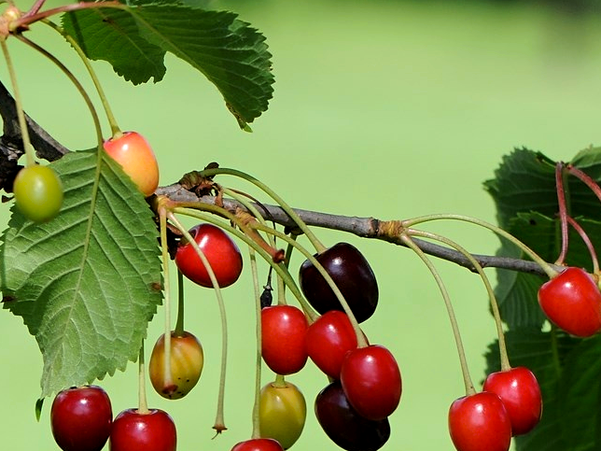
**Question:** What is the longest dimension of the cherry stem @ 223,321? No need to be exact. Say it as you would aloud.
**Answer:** Four centimetres.

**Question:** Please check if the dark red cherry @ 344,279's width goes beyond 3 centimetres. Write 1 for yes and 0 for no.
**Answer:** 0

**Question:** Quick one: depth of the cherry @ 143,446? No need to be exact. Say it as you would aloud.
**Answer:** Thirty-three centimetres.

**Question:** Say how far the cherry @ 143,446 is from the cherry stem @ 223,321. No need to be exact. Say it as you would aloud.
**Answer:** Three centimetres.

